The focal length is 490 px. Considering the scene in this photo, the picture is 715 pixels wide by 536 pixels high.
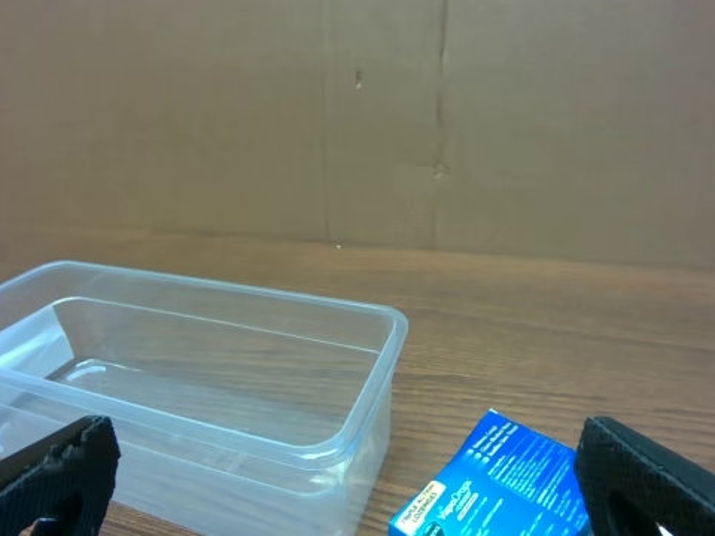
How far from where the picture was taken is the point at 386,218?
2.124ft

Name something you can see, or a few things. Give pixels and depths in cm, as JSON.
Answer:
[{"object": "blue box", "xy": [493, 484], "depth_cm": 26.9}]

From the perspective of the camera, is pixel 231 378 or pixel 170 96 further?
pixel 170 96

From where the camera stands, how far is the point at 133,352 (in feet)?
1.409

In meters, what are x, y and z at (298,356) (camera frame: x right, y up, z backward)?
(-0.045, -0.067, -0.367)

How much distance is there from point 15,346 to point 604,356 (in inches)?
19.17

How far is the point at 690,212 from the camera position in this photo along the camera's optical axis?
545 mm

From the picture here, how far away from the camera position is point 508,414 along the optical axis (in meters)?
0.364

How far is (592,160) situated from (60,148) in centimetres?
76.4

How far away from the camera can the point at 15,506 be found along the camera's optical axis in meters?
0.066

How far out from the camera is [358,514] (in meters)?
0.285

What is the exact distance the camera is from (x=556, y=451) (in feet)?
0.960

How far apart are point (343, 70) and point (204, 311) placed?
1.176ft

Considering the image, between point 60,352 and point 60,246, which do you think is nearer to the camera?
point 60,352

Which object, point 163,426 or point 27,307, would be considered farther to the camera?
point 27,307

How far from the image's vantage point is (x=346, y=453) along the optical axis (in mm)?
217

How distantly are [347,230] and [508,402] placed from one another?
0.358 meters

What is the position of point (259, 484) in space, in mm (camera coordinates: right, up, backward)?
(-49, -109, -240)
